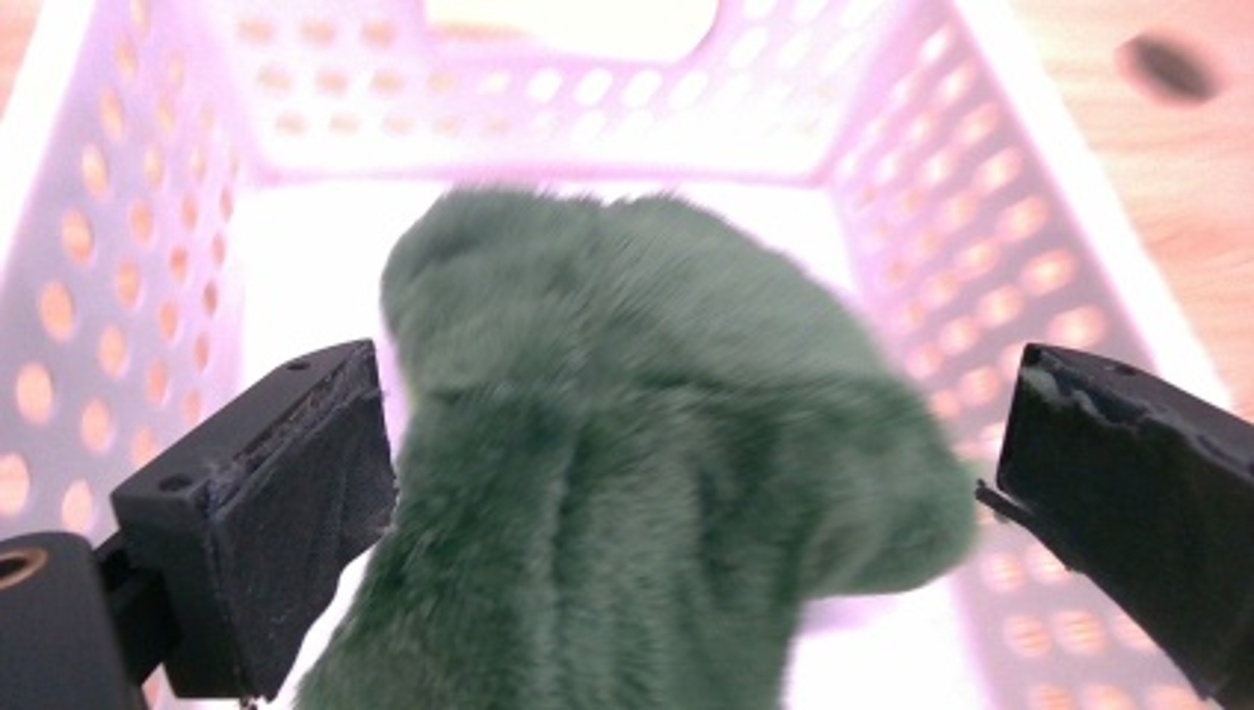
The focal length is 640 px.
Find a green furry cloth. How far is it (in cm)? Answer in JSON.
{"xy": [637, 489], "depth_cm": 11.1}
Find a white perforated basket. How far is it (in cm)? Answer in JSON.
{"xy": [1018, 282], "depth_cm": 15.6}
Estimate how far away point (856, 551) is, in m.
0.124
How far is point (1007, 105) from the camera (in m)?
0.157
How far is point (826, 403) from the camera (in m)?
0.117
